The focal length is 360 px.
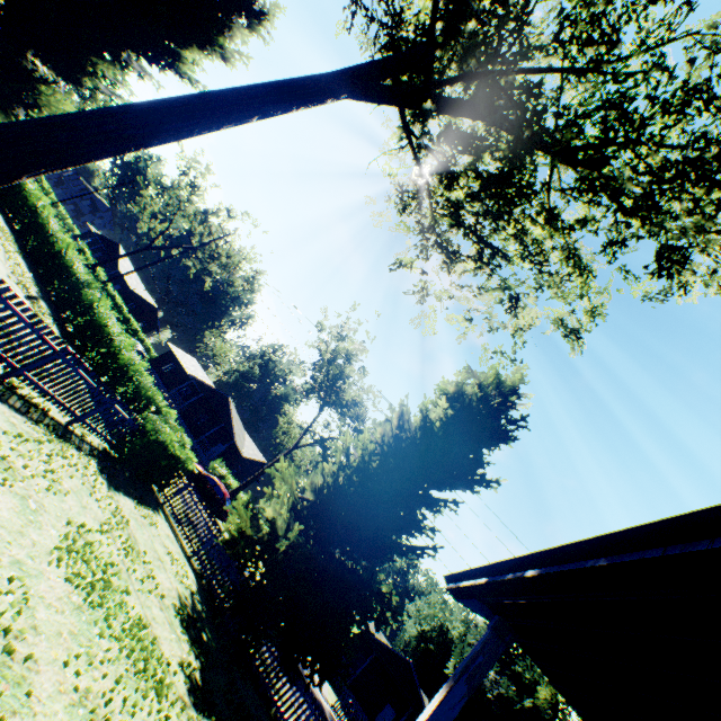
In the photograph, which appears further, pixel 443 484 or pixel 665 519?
pixel 443 484

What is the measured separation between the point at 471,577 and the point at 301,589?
859 centimetres

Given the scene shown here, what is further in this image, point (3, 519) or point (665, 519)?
point (3, 519)

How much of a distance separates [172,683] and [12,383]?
7.33 m

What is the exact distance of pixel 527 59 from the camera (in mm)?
5164

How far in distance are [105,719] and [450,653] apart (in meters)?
57.5

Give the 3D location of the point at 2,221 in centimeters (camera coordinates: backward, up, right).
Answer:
(-1912, 738, -1898)

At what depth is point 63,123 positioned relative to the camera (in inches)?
182

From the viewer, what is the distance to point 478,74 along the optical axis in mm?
7062

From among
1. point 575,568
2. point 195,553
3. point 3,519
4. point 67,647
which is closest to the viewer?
point 575,568

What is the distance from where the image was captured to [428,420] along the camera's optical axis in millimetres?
15352

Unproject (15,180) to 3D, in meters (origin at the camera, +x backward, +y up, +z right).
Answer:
(-4.59, 2.29, -4.40)

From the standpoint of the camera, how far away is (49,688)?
14.1 feet

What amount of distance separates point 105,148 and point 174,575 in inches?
444

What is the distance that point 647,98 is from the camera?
5.73 metres

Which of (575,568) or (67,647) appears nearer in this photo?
(575,568)

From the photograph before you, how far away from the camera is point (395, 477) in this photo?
13305 millimetres

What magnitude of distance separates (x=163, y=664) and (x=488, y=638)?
22.6 feet

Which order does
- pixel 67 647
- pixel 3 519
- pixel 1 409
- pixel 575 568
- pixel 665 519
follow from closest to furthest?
pixel 665 519 → pixel 575 568 → pixel 67 647 → pixel 3 519 → pixel 1 409

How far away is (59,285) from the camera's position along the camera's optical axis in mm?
19094

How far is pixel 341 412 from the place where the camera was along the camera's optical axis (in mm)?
39844

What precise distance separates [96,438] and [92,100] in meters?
78.6

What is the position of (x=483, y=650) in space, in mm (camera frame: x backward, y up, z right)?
(-3887, -3128, 1330)
